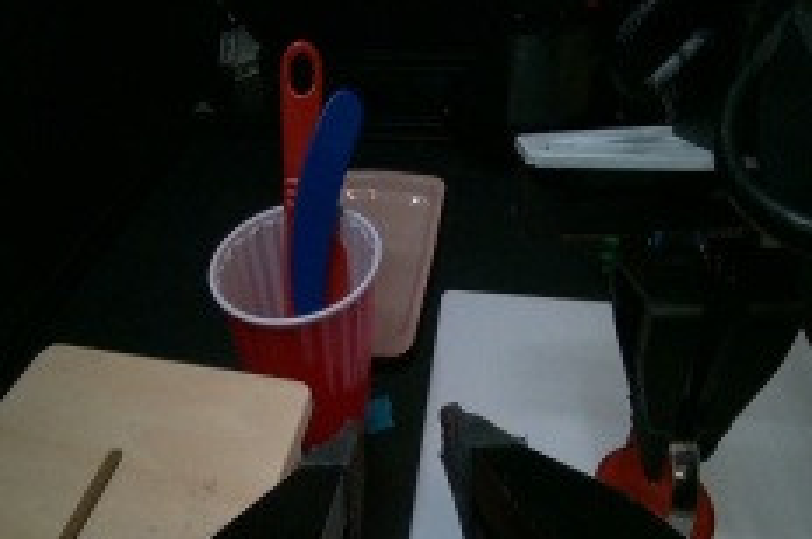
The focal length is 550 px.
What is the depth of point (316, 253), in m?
0.325
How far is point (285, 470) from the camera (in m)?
0.222
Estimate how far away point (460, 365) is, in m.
0.400
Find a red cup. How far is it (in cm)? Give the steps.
Location: (327, 351)
Edge pixels: (233, 324), (372, 331)
Size in the image = √((372 - 233)² + (331 - 324)²) = 139 px
Actual size ≈ 7.5 cm
Distance from the camera = focal length · actual size / size in the image = 550 · 7.5 / 139 = 29.7 cm
